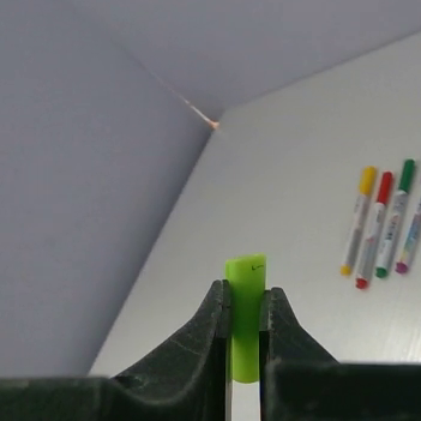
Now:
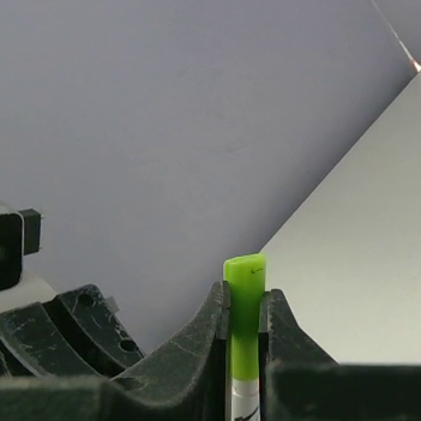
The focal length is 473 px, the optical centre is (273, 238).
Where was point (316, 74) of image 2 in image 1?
[119, 151]
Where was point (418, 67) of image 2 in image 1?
[213, 124]
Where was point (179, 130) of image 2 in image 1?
out of view
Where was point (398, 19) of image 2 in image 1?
[183, 87]
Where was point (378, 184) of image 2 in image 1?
[203, 237]
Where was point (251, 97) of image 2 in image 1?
[58, 186]
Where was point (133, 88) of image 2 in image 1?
out of view
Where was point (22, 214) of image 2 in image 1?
moved
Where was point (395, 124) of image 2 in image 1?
[205, 179]
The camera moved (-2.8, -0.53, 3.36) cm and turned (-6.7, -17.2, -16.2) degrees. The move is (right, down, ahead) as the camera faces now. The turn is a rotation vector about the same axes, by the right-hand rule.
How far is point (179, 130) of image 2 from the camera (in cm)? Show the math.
Match in image 1: out of view, so can't triangulate
Depth by eye: about 76.5 cm
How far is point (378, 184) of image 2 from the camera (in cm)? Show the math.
Match in image 1: (203, 237)
Lens distortion: small
Corrected for the turn = (203, 237) rotated by (6.7, 17.2, 16.2) degrees = (355, 182)
Parallax in x = 355 - 378 = -23 px
Pixels from centre = 355 - 273 = 82 px
Depth = (focal length * move right - pixels from centre * move ahead) / parallax = (473 * (-2.8) - 82 * 3.36) / (-23) = (-1324.4 - 275.52) / (-23) = -1599.92 / (-23) = 69.6 cm
